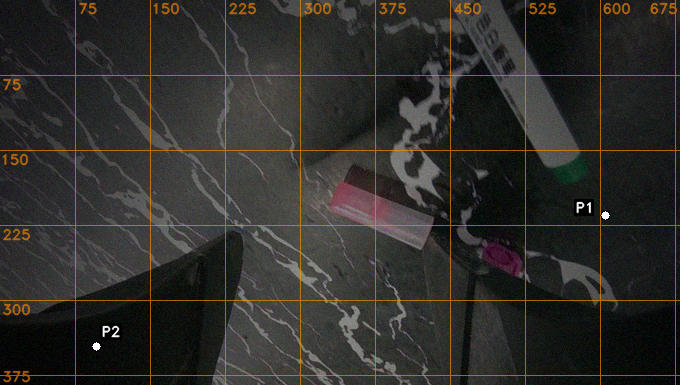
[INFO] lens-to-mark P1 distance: 120 mm.
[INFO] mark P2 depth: 63 mm.
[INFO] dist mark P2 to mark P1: 139 mm.
